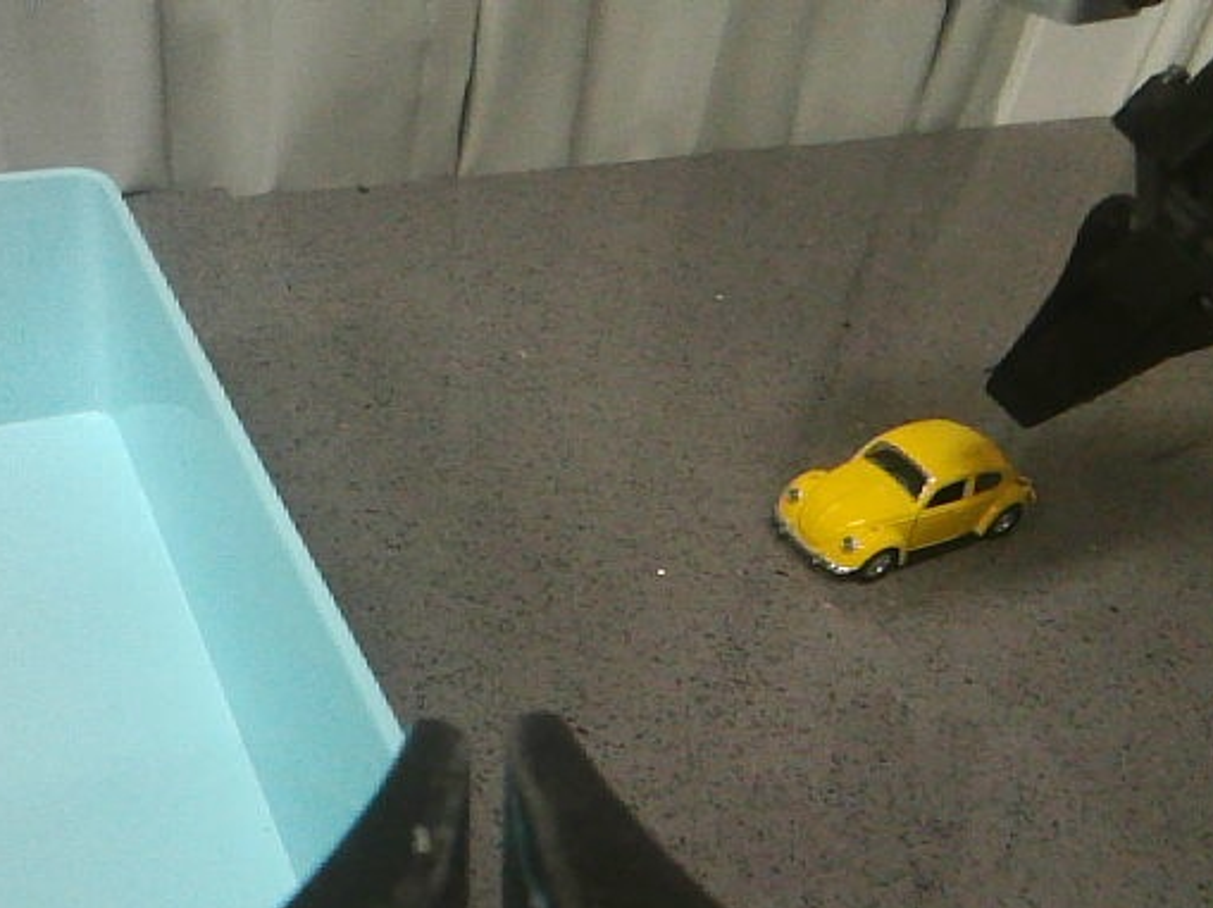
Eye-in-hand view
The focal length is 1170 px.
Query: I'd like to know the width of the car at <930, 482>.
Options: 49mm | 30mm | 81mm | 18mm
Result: 49mm
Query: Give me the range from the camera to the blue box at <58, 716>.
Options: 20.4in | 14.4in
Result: 14.4in
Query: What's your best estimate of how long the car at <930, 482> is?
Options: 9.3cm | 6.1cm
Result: 9.3cm
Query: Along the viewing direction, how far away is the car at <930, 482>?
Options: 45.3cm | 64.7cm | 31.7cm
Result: 45.3cm
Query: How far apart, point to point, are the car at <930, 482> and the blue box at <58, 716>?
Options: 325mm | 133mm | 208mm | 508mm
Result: 325mm
